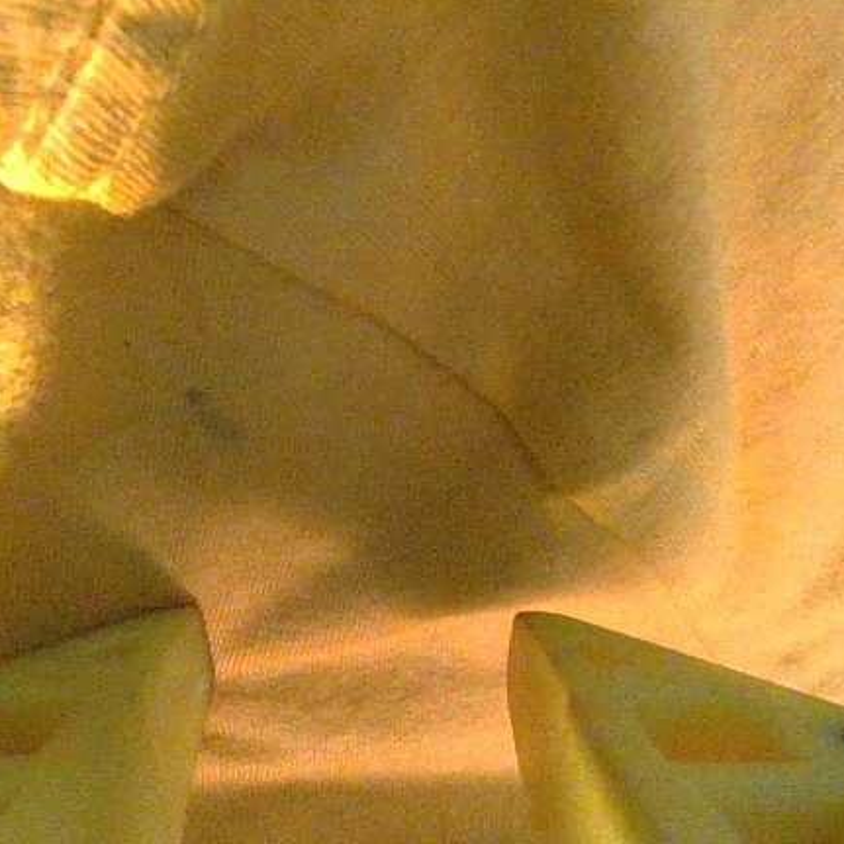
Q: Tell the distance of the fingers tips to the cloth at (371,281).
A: 0.046 m
